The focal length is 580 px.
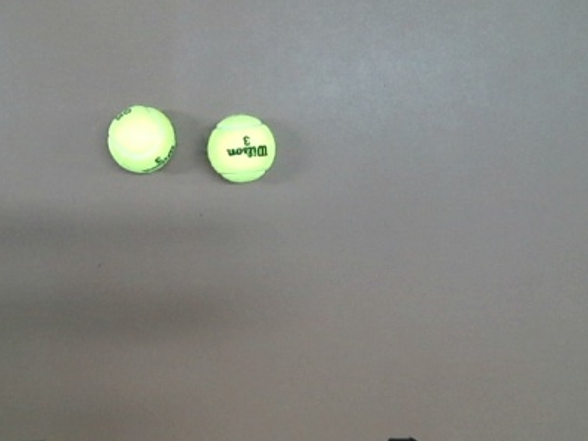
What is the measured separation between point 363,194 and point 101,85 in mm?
304

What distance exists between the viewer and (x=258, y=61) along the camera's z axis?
2.001 feet

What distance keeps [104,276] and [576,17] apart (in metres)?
0.573

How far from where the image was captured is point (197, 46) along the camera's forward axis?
1.985ft

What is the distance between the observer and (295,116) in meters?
0.620

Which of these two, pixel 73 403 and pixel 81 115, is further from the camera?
pixel 73 403

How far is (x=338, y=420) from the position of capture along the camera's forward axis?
671 mm

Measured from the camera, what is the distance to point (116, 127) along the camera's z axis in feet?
1.836

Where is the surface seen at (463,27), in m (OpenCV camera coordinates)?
(0.175, -0.199, 0.614)

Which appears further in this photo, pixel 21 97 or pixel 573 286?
pixel 573 286

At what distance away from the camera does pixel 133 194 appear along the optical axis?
2.046 feet

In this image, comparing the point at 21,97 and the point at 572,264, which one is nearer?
the point at 21,97

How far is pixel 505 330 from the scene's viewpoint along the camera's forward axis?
2.175ft

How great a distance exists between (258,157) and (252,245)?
114 mm

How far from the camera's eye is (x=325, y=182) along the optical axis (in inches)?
24.86

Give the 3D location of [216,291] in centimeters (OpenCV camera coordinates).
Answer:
(-8.8, 8.0, 64.3)

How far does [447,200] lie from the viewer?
0.639 m

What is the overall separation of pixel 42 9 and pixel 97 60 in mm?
76

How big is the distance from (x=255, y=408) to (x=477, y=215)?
0.333 metres

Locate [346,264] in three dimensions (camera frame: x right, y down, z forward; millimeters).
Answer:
(57, 49, 645)

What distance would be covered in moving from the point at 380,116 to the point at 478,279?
0.694 ft
